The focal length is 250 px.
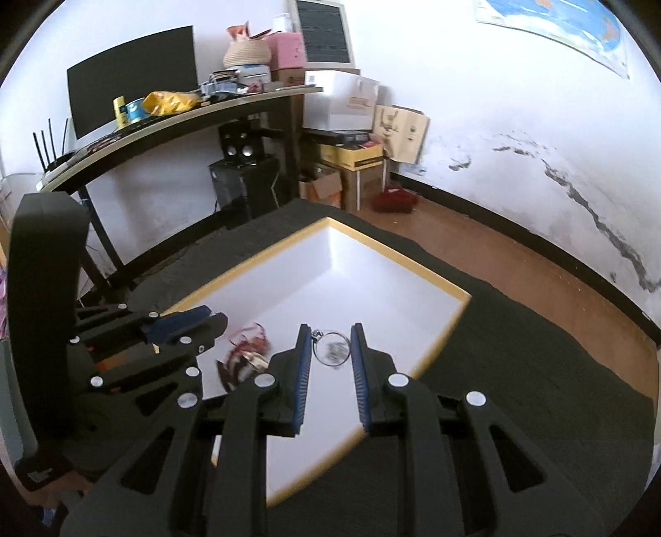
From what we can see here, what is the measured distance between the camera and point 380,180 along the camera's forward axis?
4.858 feet

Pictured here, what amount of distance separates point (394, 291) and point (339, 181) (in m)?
1.049

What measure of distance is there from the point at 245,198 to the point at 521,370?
1.158 metres

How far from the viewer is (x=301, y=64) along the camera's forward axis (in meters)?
1.060

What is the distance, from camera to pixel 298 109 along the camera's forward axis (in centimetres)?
117.4

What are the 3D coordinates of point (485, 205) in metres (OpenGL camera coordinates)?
(0.946, 0.406, -1.321)

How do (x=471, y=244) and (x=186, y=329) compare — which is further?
(x=471, y=244)

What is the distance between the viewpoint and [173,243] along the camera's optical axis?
4.084ft

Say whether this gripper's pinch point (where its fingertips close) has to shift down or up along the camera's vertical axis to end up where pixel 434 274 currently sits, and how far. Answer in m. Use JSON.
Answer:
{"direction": "up", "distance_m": 0.032}

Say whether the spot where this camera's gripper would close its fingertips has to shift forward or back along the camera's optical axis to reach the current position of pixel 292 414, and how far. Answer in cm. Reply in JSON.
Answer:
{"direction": "back", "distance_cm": 6.2}

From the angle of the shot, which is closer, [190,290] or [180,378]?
[180,378]

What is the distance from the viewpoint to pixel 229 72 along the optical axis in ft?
2.485

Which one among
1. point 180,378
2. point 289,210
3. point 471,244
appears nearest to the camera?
point 180,378

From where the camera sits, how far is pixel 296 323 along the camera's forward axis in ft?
1.243

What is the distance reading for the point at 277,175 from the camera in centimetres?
111.5

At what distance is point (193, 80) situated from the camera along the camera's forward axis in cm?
78.7

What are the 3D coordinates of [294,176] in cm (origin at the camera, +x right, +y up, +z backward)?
(-15.9, 40.4, -102.3)

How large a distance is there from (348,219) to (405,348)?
0.360 metres

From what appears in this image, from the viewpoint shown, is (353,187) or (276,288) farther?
(353,187)

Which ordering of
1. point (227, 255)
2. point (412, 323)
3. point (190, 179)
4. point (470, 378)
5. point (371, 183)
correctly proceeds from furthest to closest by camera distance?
point (371, 183) > point (190, 179) > point (227, 255) > point (412, 323) > point (470, 378)

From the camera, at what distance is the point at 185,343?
5.01 inches

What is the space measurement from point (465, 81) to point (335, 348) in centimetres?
151.5

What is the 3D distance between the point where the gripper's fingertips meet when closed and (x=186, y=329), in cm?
9.6

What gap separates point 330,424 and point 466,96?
1.587 meters

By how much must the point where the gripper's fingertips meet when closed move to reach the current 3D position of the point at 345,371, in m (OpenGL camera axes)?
(0.017, -0.098, -0.189)

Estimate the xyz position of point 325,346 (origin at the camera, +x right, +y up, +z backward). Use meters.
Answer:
(-0.009, -0.107, -0.347)

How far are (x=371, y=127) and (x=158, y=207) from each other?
1369 millimetres
